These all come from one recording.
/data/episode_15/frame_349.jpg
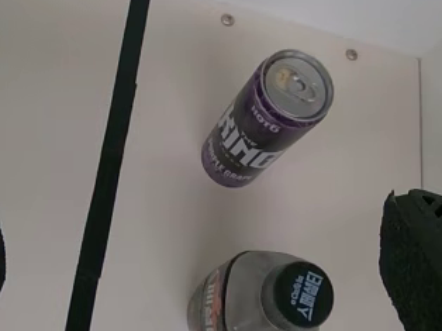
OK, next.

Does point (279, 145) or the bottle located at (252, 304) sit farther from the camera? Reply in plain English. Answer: For point (279, 145) versus the bottle located at (252, 304), the deeper object is point (279, 145).
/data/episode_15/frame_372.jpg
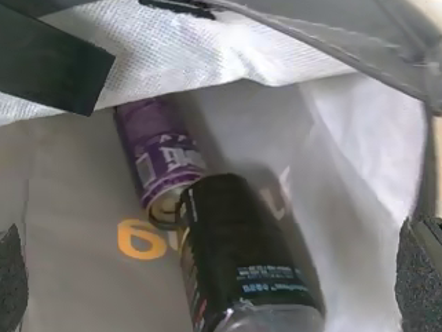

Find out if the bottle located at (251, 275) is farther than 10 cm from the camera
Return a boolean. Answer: True
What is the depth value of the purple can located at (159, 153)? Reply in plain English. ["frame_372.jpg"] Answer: Along the camera's viewing axis, the purple can located at (159, 153) is 40.9 cm out.
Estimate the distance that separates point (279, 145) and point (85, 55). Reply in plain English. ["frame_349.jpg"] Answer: In the real scene, point (279, 145) and point (85, 55) are separated by 21.2 cm, point to point.
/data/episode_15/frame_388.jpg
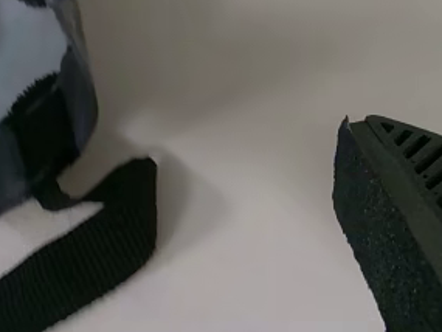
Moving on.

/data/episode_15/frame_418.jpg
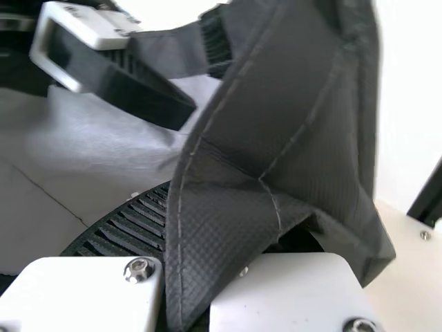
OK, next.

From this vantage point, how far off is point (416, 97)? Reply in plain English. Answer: The camera's distance to point (416, 97) comes out to 32.7 cm.
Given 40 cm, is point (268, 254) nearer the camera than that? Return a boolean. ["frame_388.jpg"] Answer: True
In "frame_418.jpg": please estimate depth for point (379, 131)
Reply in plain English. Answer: Point (379, 131) sits 39.2 cm from the camera.
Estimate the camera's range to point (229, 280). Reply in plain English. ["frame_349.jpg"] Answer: The range from the camera to point (229, 280) is 35.4 cm.
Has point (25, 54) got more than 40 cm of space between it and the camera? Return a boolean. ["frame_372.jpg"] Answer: False
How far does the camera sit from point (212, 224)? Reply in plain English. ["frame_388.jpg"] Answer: Seen from the camera, point (212, 224) lies at a depth of 18.9 cm.
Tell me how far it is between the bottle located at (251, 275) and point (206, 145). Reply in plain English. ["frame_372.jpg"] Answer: Taking depth into account, the bottle located at (251, 275) and point (206, 145) are 17.0 cm apart.
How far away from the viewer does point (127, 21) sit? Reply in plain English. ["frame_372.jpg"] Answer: The distance from the camera to point (127, 21) is 17.6 cm.
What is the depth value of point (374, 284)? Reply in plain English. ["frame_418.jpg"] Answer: The range from the camera to point (374, 284) is 38.5 cm.
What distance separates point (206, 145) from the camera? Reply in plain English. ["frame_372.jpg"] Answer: The scene depth at point (206, 145) is 45.0 cm.
